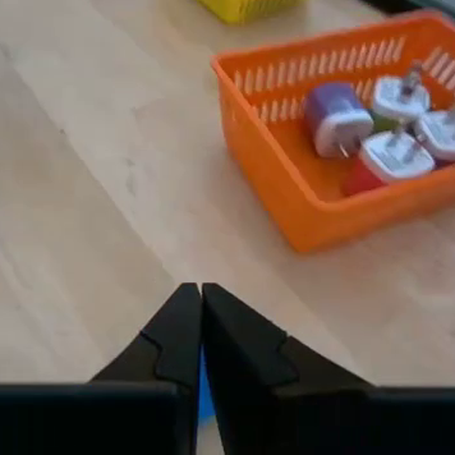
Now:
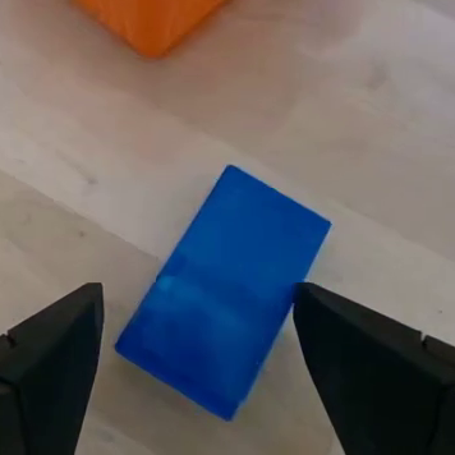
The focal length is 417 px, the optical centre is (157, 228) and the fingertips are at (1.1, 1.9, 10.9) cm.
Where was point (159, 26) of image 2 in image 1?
[313, 236]
